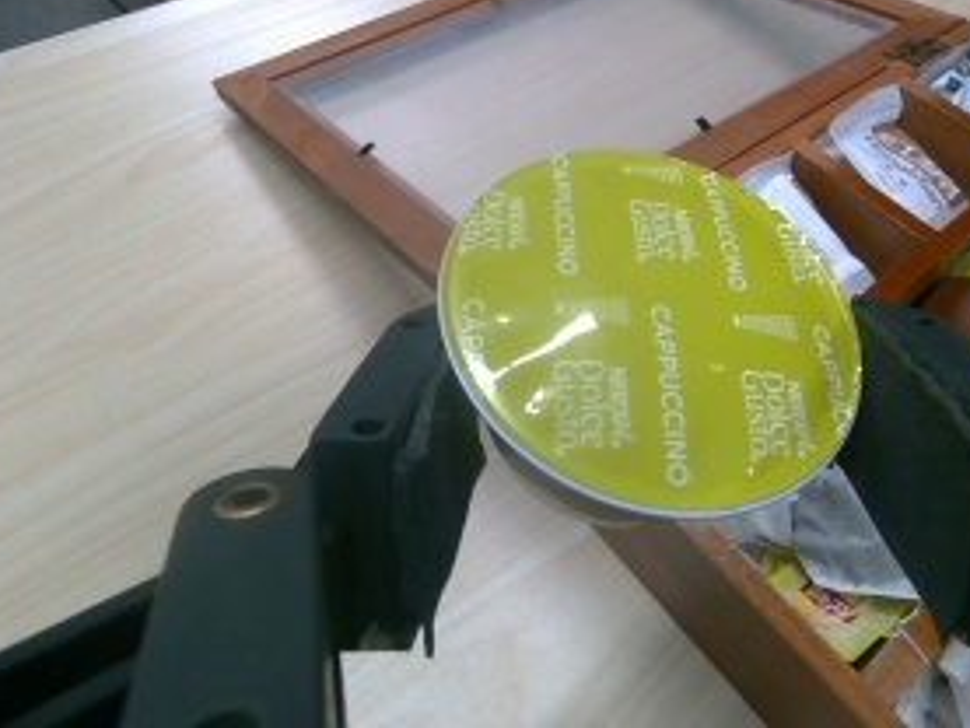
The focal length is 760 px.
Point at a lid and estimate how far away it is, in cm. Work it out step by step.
Location: (653, 348)
Endpoints: (453, 236), (844, 431)
Size in the image = √((844 - 453)² + (431 - 236)²) = 437 px
Actual size ≈ 5.1 cm
Depth = focal length · actual size / size in the image = 760 · 5.1 / 437 = 8.9 cm
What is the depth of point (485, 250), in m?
0.091
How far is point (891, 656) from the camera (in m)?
0.161
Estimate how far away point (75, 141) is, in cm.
31.0
